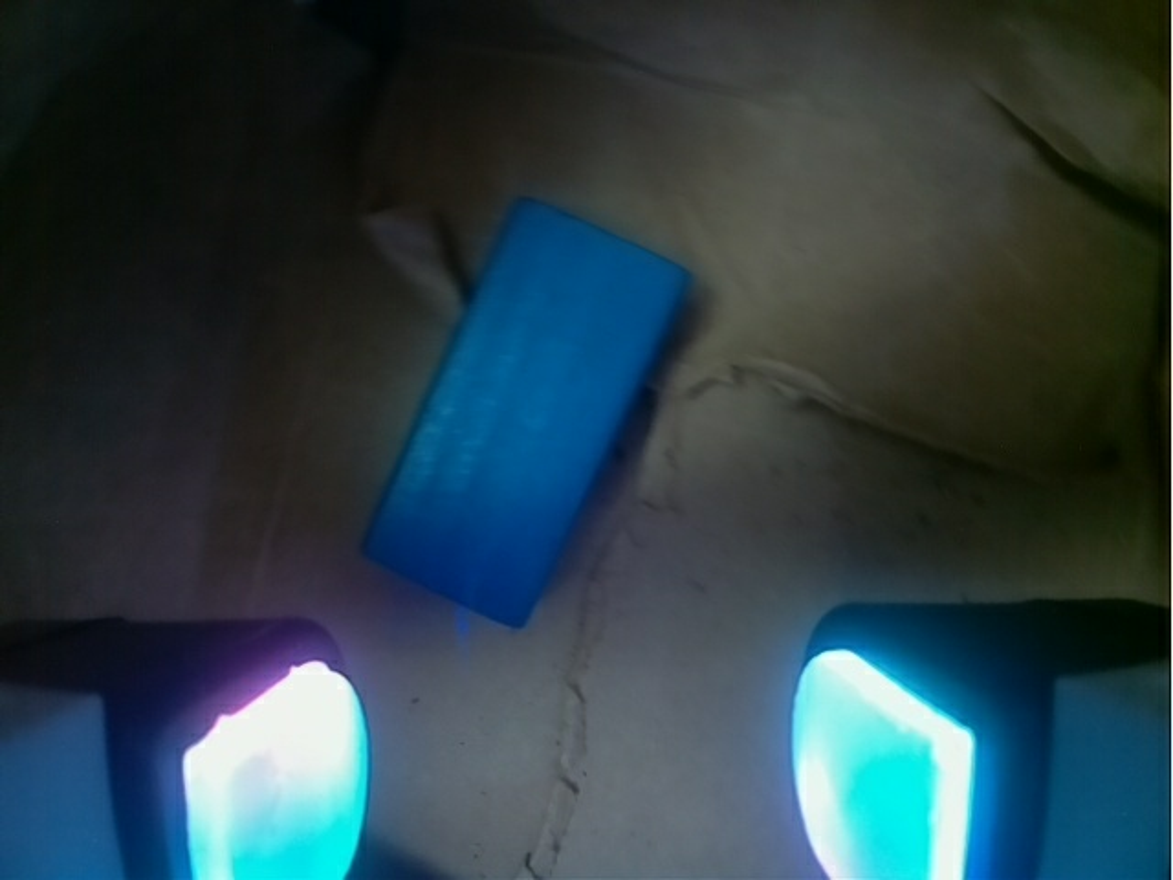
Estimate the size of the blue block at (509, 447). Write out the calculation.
Real span: about 6.4 cm
Opposite edges: (442, 593), (608, 234)
Span in the image = sqrt((608 - 442)^2 + (593 - 234)^2) = 396 px
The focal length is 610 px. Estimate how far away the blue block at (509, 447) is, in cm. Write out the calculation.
Distance = focal length * real span / span in the image = 610 * 6.4 / 396 = 9.9 cm
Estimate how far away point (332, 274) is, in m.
0.112
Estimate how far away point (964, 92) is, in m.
0.105
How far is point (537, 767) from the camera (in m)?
0.113
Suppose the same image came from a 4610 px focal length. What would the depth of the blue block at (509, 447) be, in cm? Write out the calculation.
Distance = focal length * real span / span in the image = 4610 * 6.4 / 396 = 74.5 cm
